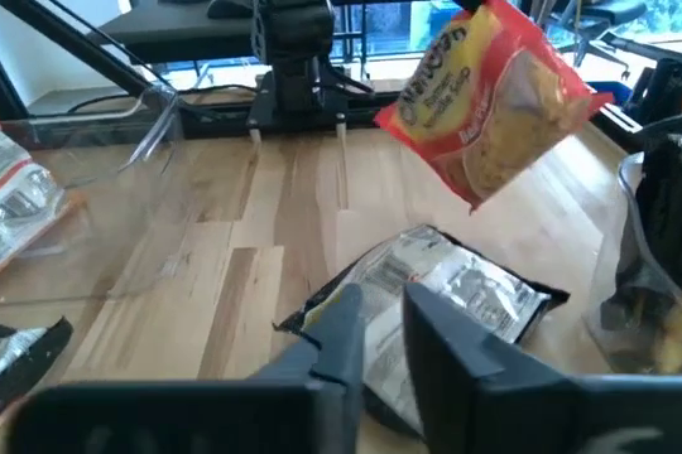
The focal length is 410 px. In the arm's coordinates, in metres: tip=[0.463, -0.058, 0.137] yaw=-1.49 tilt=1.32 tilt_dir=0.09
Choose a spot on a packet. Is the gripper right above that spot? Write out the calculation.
Packet: pixel (495, 100)
Spot straight below the gripper: below the picture
Offset right in the picture ≈ 0.079 m
Offset up in the picture ≈ 0.171 m
Picture right, in the arm's axes = (cos(yaw), sin(yaw)) = (cos(-1.49), sin(-1.49)) = (0.081, -0.997)
Picture up, in the arm's axes = (-sin(yaw), cos(yaw)) = (0.997, 0.081)
Move = offset right × picture right + offset up × picture up = 0.079 × (0.081, -0.997) + 0.171 × (0.997, 0.081) = (0.177, -0.065) m
New position = tip + move = (0.463, -0.058) + (0.177, -0.065) = (0.640, -0.123) m
Length of the move = √(0.177² + (-0.065)²) = 0.189 m
Lined up (within 0.02 m)? 0.189 ≥ 0.02, so no
